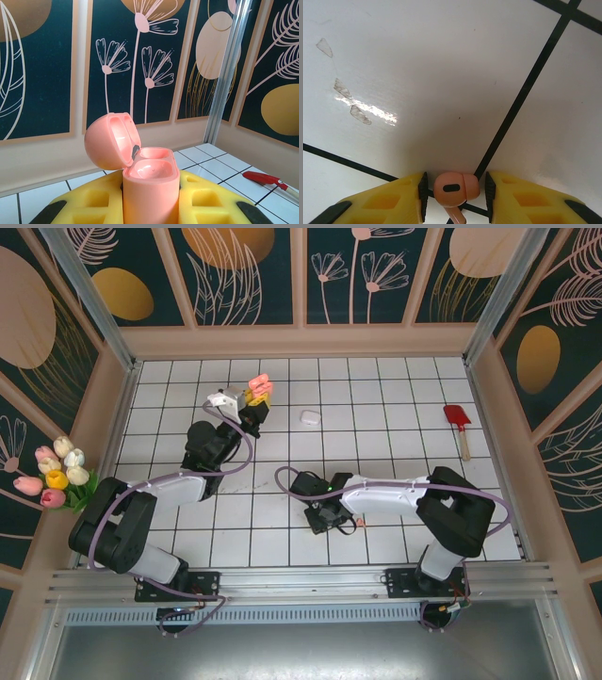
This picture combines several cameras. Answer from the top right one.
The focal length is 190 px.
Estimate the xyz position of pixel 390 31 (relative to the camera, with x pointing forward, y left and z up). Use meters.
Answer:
(0.072, 0.024, 0.033)

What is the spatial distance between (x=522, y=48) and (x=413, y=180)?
0.233 feet

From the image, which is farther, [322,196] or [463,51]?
[322,196]

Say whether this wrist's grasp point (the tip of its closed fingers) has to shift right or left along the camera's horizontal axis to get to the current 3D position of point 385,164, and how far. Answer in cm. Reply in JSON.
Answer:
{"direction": "left", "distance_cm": 3.5}

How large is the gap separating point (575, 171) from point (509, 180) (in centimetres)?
3.8

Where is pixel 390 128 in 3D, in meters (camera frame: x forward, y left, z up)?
(0.085, 0.028, -0.007)

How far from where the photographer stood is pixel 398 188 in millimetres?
73

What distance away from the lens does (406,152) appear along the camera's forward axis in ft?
0.291

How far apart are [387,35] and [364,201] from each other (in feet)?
0.205

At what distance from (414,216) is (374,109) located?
0.155ft

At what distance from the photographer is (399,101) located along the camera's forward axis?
0.266 feet

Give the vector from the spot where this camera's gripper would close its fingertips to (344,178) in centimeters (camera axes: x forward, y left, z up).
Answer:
(0.1, 5.8, 0.1)

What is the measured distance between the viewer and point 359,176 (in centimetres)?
9.4

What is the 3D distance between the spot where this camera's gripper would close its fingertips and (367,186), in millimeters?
46

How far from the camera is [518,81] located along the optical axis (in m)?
0.077

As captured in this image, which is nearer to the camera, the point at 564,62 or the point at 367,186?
the point at 564,62

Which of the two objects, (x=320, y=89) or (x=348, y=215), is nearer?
(x=348, y=215)

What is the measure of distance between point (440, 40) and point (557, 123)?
0.063 meters

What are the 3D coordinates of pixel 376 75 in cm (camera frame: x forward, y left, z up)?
(7.8, 3.2, 1.6)

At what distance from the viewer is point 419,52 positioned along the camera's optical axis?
0.245 feet

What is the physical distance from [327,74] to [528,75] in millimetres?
85

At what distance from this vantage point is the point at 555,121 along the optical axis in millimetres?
82

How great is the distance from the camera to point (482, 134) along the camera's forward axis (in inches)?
3.34

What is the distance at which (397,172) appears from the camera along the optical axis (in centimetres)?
9.2
